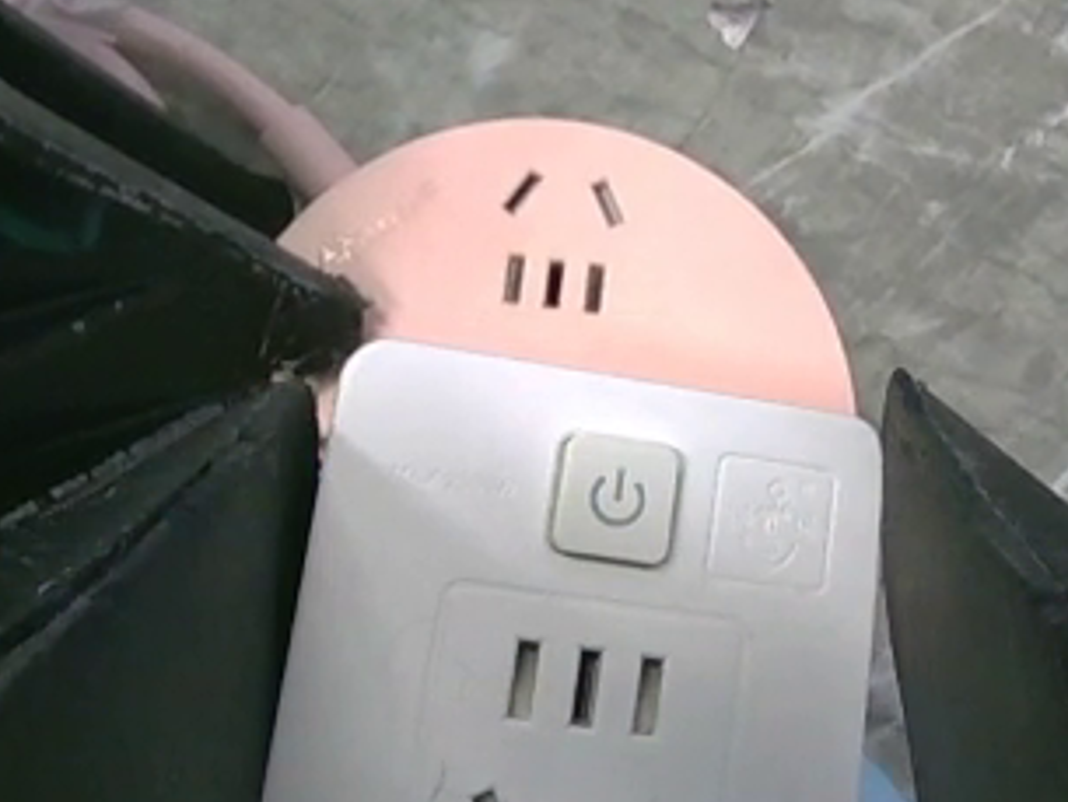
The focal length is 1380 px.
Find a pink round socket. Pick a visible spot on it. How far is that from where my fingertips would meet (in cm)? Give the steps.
Where the fingertips would meet: pixel (588, 422), depth ≈ 14.9 cm
Pink round socket: pixel (569, 243), depth ≈ 21.6 cm
Ahead = object depth − fingertip depth = 21.6 − 14.9 = 6.7 cm
Right of the fingertips ≈ -0.5 cm
Down from the fingertips ≈ -2.0 cm
Straight-line distance = √(ahead² + right² + down²) = √(6.7² + (-0.5)² + (-2.0)²) = 7.0 cm
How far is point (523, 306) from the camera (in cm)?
21.2
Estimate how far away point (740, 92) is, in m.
0.259
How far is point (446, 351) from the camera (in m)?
0.143
